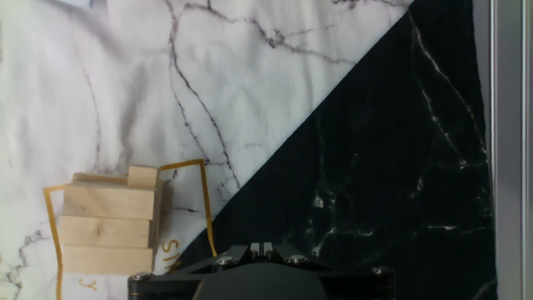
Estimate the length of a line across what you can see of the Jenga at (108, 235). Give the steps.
Physical size ≈ 8.6 cm
Endpoints: (106, 273), (112, 176)
Size in the image = sqrt((112 - 106)^2 + (273 - 176)^2) = 97 px
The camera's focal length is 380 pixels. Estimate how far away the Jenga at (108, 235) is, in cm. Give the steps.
Depth = focal length * physical size / size in the image = 380 * 8.6 / 97 = 33.7 cm
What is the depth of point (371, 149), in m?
0.432
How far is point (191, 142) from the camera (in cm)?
41.4
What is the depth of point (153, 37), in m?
0.401
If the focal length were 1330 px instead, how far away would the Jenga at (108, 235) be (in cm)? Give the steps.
Depth = focal length * physical size / size in the image = 1330 * 8.6 / 97 = 117.9 cm
